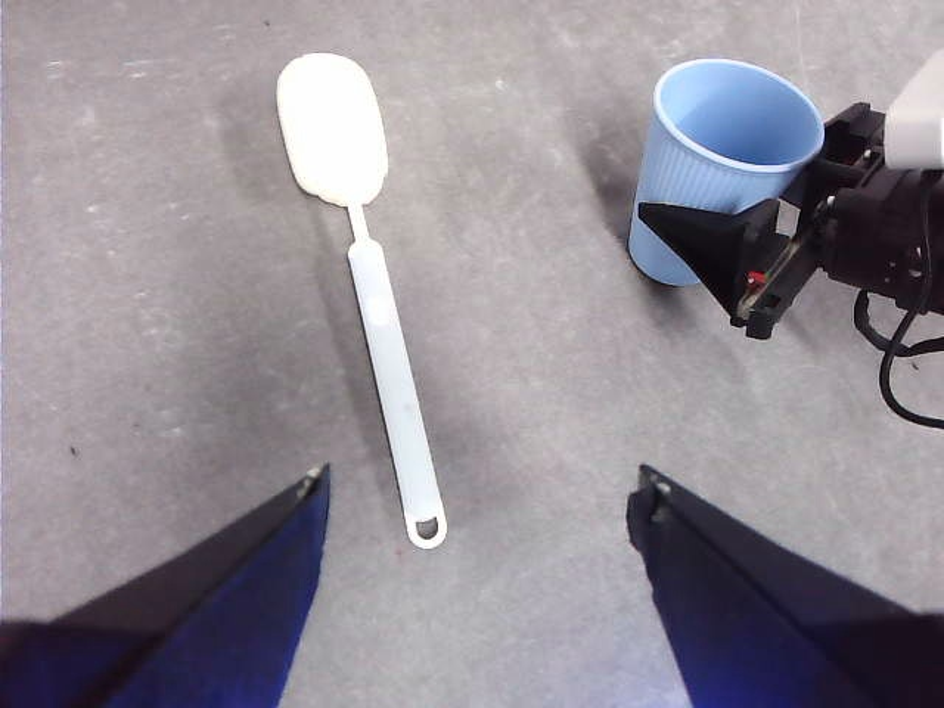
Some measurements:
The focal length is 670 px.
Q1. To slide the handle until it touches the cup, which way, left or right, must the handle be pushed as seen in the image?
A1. right

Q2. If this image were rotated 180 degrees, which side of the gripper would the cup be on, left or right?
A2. left

